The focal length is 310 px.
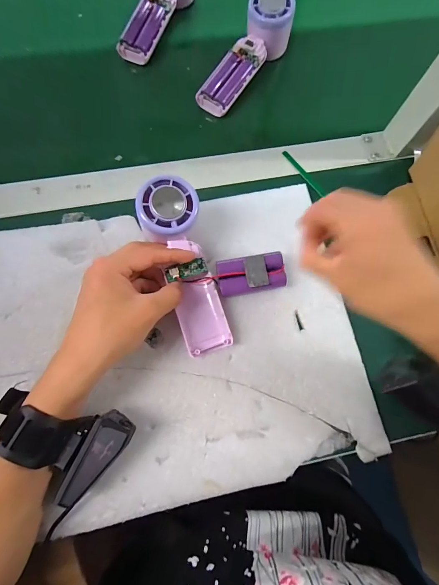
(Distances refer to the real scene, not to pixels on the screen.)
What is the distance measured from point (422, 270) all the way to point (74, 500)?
0.984 feet

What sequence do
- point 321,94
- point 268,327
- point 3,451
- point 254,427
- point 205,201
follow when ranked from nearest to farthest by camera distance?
point 3,451 < point 254,427 < point 268,327 < point 205,201 < point 321,94

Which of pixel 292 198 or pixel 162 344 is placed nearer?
pixel 162 344

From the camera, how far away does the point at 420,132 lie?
338 millimetres

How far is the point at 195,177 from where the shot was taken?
352 mm

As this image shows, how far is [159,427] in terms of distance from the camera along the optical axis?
0.28 meters

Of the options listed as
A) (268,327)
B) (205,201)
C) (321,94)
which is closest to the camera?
(268,327)

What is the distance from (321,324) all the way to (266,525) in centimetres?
20.4

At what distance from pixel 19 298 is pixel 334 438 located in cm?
32.5

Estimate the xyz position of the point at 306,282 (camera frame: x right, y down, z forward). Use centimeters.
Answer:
(8.9, -1.0, 32.2)

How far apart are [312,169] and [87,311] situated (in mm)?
297

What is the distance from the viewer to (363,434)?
0.29 metres

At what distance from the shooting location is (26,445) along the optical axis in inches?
8.48

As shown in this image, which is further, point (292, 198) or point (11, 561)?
point (292, 198)

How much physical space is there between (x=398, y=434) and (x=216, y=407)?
17.0cm

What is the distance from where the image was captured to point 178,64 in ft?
1.47

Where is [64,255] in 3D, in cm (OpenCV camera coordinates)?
(-15.8, -3.8, 31.6)

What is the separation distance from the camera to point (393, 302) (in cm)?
21.4

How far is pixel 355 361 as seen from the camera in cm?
30.3

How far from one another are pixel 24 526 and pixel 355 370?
297mm

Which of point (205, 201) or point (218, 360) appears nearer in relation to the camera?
point (218, 360)

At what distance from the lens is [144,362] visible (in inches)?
11.61

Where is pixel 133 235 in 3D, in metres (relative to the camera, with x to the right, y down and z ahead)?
(-0.090, -0.060, 0.326)
